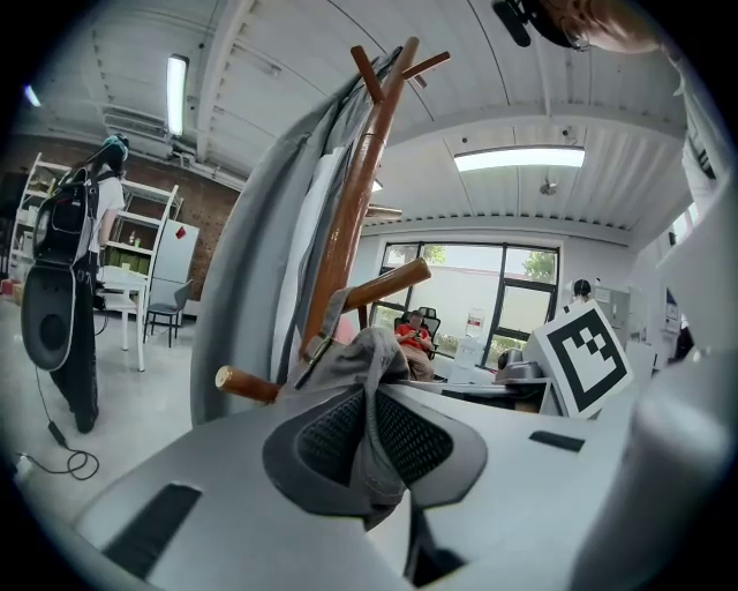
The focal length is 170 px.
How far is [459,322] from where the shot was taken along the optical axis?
2.877m

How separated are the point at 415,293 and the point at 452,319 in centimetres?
90.4

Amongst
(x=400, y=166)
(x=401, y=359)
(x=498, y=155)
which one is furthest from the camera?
(x=400, y=166)

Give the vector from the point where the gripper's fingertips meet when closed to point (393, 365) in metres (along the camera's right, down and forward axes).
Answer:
(0.009, -0.006, 0.005)

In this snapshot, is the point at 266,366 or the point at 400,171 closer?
the point at 266,366

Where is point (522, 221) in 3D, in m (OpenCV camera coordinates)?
(2.408, -1.190, 2.071)

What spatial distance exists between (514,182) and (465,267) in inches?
64.08

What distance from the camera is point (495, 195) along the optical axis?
192.8 cm

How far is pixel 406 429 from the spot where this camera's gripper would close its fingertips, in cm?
4.0

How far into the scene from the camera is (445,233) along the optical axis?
2985mm

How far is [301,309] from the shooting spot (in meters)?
0.158

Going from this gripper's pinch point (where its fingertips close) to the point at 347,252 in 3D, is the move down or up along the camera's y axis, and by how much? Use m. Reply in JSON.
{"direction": "up", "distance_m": 0.096}

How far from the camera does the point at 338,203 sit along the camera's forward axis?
0.164 metres

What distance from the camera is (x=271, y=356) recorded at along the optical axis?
149mm

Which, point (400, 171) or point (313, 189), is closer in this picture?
point (313, 189)

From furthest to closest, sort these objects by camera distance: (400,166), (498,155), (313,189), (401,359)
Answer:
(400,166) → (498,155) → (313,189) → (401,359)

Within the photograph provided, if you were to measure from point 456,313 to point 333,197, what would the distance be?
3221 millimetres

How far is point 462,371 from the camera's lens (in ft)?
7.552

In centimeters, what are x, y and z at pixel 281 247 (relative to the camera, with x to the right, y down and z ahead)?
(-8.7, -4.9, 15.9)

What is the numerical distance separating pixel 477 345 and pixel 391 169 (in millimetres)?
2793

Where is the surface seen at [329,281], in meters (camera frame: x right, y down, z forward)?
(-0.037, -0.014, 0.157)

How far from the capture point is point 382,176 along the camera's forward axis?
226.2 cm

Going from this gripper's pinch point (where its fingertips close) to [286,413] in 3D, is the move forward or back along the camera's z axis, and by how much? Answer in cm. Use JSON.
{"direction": "back", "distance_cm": 4.2}

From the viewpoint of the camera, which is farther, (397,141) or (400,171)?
(400,171)

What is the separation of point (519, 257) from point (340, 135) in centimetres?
339.8

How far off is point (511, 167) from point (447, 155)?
0.761 meters

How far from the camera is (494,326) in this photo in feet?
8.271
